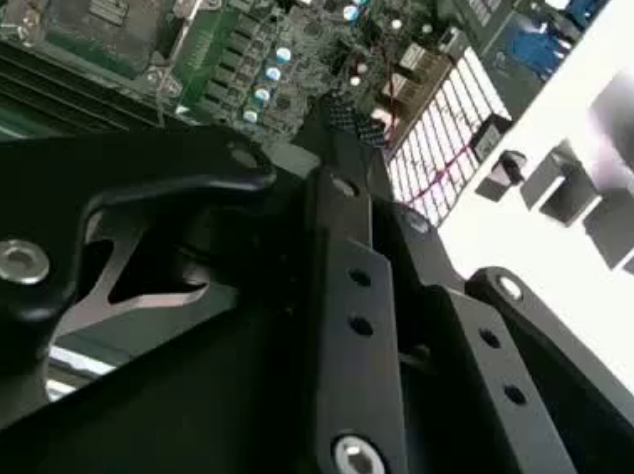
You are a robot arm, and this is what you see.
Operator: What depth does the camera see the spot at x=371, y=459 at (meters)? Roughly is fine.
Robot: 0.07 m
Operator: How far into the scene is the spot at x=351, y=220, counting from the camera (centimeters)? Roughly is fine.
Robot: 11 cm
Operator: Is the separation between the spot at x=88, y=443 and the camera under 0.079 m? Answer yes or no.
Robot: yes
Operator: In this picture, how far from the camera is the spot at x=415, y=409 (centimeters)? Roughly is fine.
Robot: 9 cm
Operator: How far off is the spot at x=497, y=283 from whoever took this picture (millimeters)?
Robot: 118 mm
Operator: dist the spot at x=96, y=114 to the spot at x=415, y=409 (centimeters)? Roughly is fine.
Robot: 33 cm
